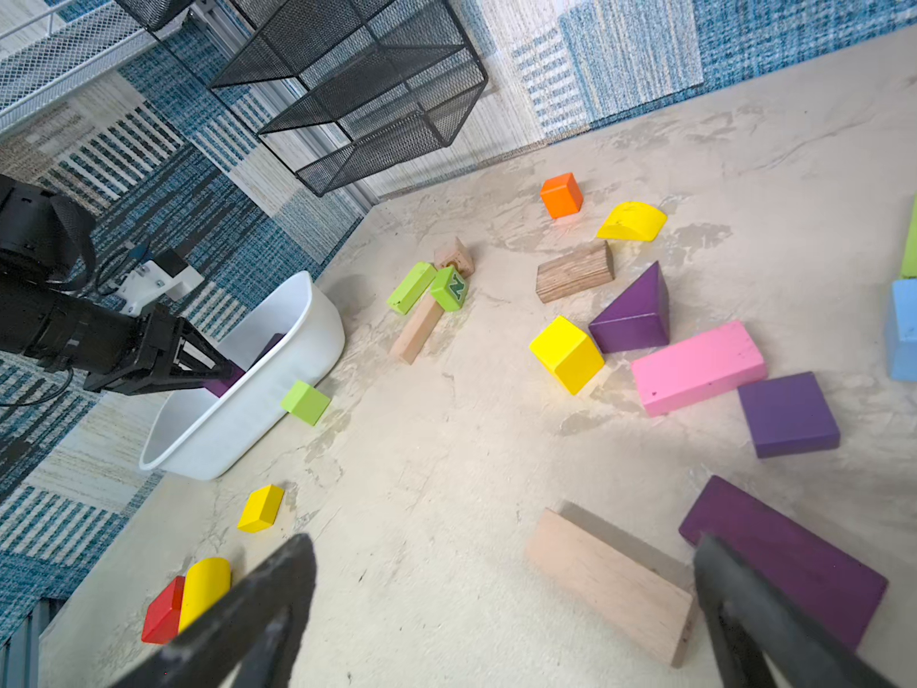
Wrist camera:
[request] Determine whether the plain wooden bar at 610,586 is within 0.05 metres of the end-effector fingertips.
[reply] no
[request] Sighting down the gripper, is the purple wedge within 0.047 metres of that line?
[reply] no
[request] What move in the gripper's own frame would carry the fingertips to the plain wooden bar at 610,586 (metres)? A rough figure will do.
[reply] Move 0.04 metres right, 0.08 metres down and 0.04 metres forward.
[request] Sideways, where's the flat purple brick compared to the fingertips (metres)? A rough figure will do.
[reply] Roughly 0.11 metres right for the flat purple brick.
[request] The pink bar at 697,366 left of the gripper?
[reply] no
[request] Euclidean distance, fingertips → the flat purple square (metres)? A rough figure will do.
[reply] approx 0.14 metres
